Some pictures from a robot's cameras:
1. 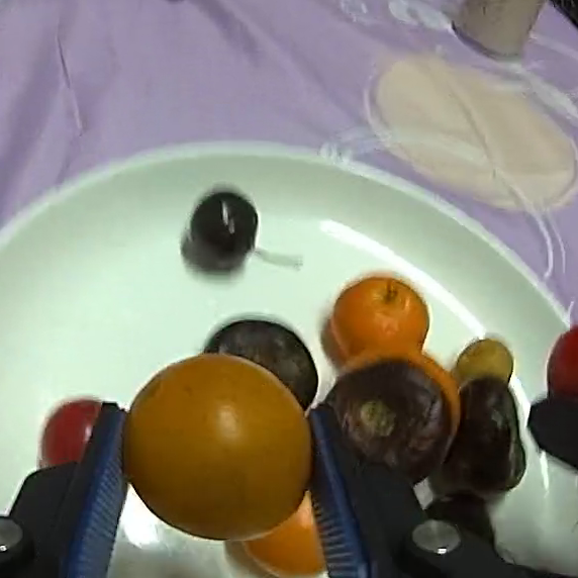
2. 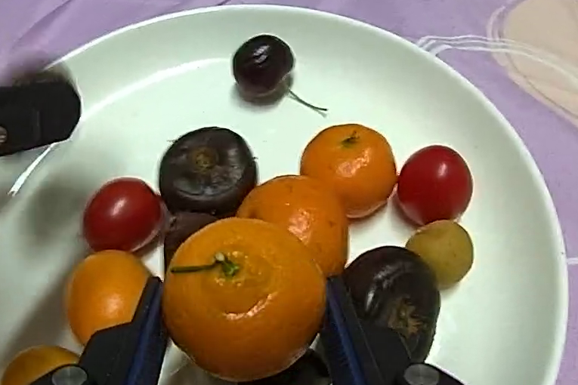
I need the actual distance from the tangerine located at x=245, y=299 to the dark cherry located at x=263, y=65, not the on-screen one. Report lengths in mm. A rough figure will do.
137 mm
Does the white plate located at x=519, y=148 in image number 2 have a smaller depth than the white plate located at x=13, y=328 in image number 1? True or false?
true
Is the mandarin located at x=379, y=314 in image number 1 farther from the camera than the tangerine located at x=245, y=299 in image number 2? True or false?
true
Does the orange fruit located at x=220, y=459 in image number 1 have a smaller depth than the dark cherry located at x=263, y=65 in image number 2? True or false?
true
